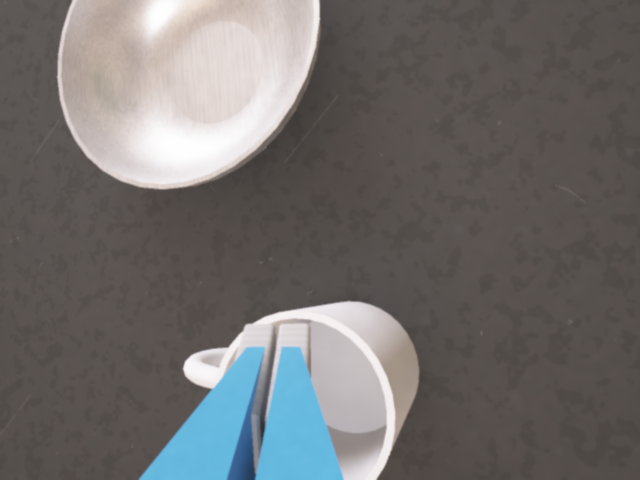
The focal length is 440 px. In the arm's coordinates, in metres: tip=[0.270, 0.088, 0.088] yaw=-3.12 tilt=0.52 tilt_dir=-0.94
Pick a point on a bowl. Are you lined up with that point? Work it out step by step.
Bowl: at (183, 83)
Spot straight below the gripper: (388, 308)
Error right in the picture ≈ -0.146 m
Error up in the picture ≈ 0.160 m
Picture right, in the arm's axes = (cos(yaw), sin(yaw)) = (cos(-3.12), sin(-3.12)) = (-1.000, -0.022)
Picture up, in the arm's axes = (-sin(yaw), cos(yaw)) = (0.022, -1.000)
Move = error right × picture right + error up × picture up = -0.146 × (-1.000, -0.022) + 0.160 × (0.022, -1.000) = (0.150, -0.157) m
New position = tip + move = (0.270, 0.088) + (0.150, -0.157) = (0.420, -0.069) m
Length of the move = √(0.150² + (-0.157)²) = 0.217 m
Lined up (within 0.02 m)? 0.217 ≥ 0.02, so no
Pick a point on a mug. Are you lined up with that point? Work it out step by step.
Mug: at (345, 378)
Spot straight below the gripper: (388, 308)
Error right in the picture ≈ -0.026 m
Error up in the picture ≈ -0.041 m
Picture right, in the arm's axes = (cos(yaw), sin(yaw)) = (cos(-3.12), sin(-3.12)) = (-1.000, -0.022)
Picture up, in the arm's axes = (-sin(yaw), cos(yaw)) = (0.022, -1.000)
Move = error right × picture right + error up × picture up = -0.026 × (-1.000, -0.022) + (-0.041) × (0.022, -1.000) = (0.025, 0.042) m
New position = tip + move = (0.270, 0.088) + (0.025, 0.042) = (0.295, 0.130) m
Length of the move = √(0.025² + 0.042²) = 0.049 m
Lined up (within 0.02 m)? 0.049 ≥ 0.02, so no
